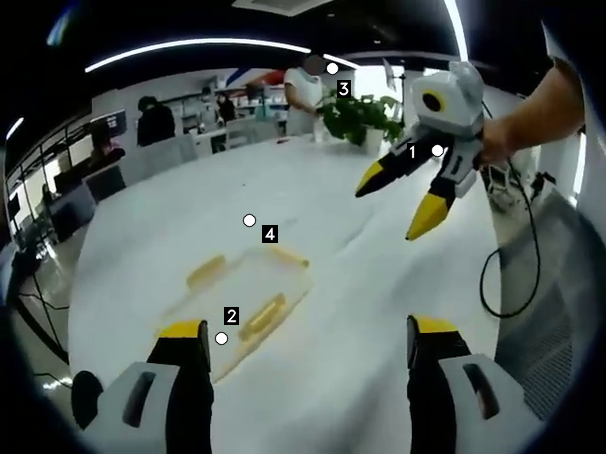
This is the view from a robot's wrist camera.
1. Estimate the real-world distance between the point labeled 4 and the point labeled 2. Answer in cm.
Close to 22.5 cm.
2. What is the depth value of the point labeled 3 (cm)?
The point labeled 3 sits about 477.3 cm away.
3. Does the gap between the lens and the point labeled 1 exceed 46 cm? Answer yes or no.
no
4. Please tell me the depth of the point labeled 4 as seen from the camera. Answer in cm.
Its depth is about 35.2 cm.
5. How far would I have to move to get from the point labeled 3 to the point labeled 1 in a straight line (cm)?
I get 669.6 cm.
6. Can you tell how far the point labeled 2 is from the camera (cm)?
16.4 cm from the camera.
